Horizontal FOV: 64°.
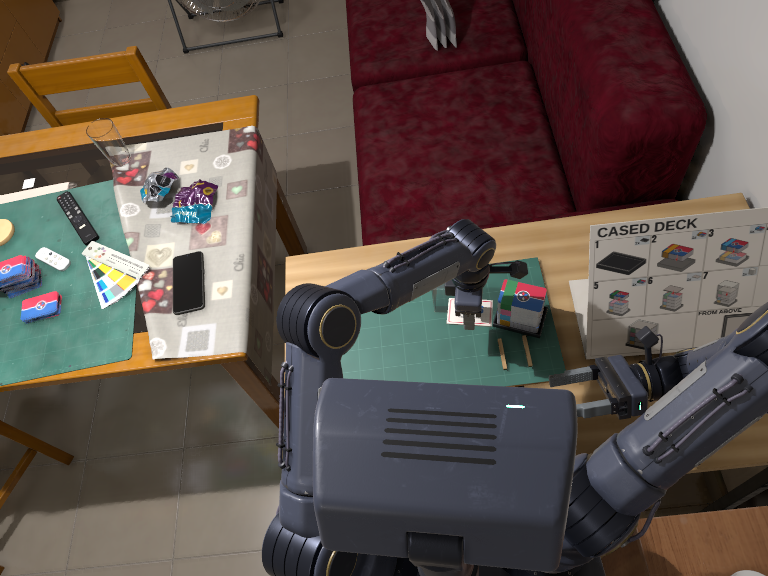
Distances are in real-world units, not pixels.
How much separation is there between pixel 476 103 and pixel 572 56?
50.3 cm

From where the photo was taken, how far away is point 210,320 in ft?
4.883

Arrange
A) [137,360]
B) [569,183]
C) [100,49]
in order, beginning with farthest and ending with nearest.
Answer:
[100,49]
[569,183]
[137,360]

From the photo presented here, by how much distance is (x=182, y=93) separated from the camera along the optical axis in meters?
3.151

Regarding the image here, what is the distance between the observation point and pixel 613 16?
1.702m

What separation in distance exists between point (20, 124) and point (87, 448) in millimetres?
1828

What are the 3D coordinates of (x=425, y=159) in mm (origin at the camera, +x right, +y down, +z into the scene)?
(142, -441, 2098)

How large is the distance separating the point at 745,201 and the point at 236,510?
173.1 centimetres

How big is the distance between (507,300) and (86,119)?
1.605 meters

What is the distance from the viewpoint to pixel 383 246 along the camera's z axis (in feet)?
4.865

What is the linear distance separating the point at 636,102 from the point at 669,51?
0.214 meters

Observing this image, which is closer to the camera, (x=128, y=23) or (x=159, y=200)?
(x=159, y=200)

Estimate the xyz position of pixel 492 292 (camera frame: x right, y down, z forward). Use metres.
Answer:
(0.242, 0.010, 1.367)

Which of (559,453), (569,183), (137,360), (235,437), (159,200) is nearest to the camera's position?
(559,453)

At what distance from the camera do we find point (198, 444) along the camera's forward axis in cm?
216.1

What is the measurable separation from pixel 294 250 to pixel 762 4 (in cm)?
169.3

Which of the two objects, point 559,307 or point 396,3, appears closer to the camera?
point 559,307

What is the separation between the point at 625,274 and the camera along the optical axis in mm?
1163

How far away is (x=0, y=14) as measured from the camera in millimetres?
3052

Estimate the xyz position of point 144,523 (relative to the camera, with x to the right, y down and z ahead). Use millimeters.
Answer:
(-800, 787, 2044)

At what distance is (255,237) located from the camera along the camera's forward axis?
5.394ft

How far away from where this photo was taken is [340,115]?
9.549 feet

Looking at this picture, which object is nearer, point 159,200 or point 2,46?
point 159,200
